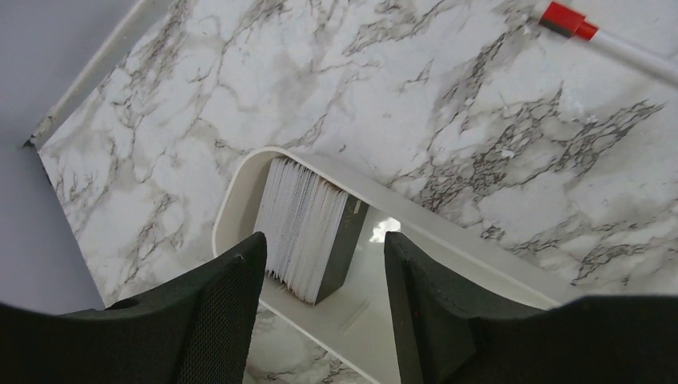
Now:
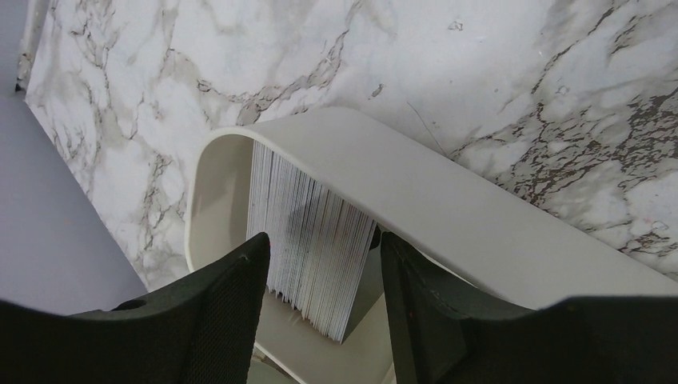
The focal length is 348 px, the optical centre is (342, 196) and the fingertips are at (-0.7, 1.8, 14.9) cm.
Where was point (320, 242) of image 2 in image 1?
[306, 226]
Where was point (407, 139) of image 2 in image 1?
[360, 174]
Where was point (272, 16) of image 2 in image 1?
[279, 103]
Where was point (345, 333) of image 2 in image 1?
[318, 297]
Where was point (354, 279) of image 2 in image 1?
[326, 253]
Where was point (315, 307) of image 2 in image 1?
[297, 280]
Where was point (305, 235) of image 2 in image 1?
[296, 222]
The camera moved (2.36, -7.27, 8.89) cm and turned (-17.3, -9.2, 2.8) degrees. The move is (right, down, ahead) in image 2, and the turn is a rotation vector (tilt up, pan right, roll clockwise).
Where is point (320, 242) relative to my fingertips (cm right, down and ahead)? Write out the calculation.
Match in image 1: (306, 226)
Lens distortion: small
Corrected for the turn = (306, 226) rotated by (17.3, 9.2, -2.8) degrees = (361, 120)
Parallax in y = 120 − 242 = -122 px
Pixels from centre = 120 − 196 = -76 px
Depth = (focal length × move down − pixels from centre × move ahead) / parallax = (348 × (-7.27) − (-76) × 8.89) / (-122) = (-2529.96 − (-675.64)) / (-122) = -1854.32 / (-122) = 15.2 cm
Right of the camera = (x − centre x) × depth / focal length = (320 − 342) × 15.2 / 348 = -1.0 cm
Down from the camera = (y − centre y) × depth / focal length = (242 − 196) × 15.2 / 348 = 2.0 cm
From the fingertips = (right, down, depth) − fingertips = (-1.0, 2.0, 15.2) − (-0.7, 1.8, 14.9) = (-0.3, 0.2, 0.3) cm
Between the fingers? yes
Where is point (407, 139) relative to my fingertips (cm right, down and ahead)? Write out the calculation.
Match in image 1: (360, 174)
Lens distortion: small
Corrected for the turn = (360, 174) rotated by (17.3, 9.2, -2.8) degrees = (417, 59)
Parallax in y = 59 − 139 = -80 px
Pixels from centre = 59 − 196 = -137 px
Depth = (focal length × move down − pixels from centre × move ahead) / parallax = (348 × (-7.27) − (-137) × 8.89) / (-80) = (-2529.96 − (-1217.93)) / (-80) = -1312.03 / (-80) = 16.4 cm
Right of the camera = (x − centre x) × depth / focal length = (407 − 342) × 16.4 / 348 = 3.1 cm
Down from the camera = (y − centre y) × depth / focal length = (139 − 196) × 16.4 / 348 = -2.7 cm
From the fingertips = (right, down, depth) − fingertips = (3.1, -2.7, 16.4) − (-0.7, 1.8, 14.9) = (3.8, -4.5, 1.5) cm
Between the fingers? no
